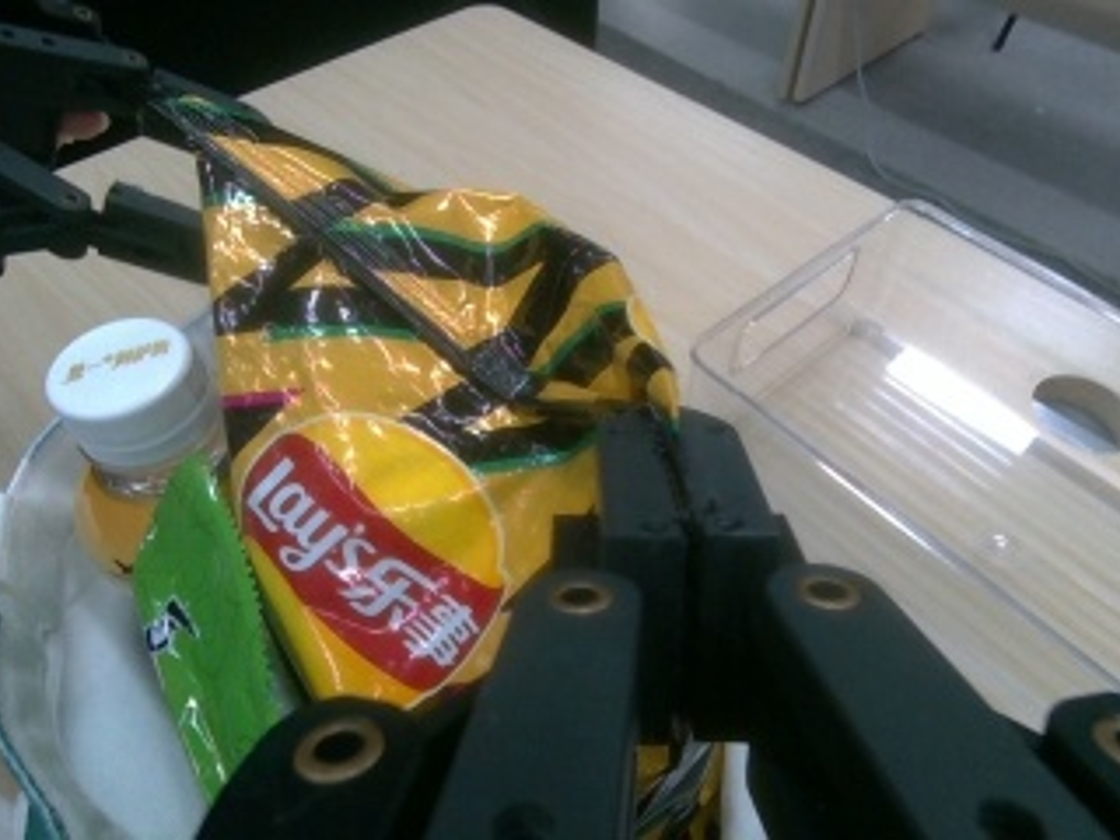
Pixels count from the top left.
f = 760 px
Question: If the red logo must end up exactly halfway across the photo, which way does it travel, left or right?
Answer: right

Question: If this image were a map with north pointing down, which of the red logo or the white cap at <120, 397> would lie further north?
Answer: the red logo

Question: If a gripper meant to grasp the rightmost of the white cap at <120, 397> or the red logo in the image slipped onto the other one, which did it end up grasping?
Answer: the white cap

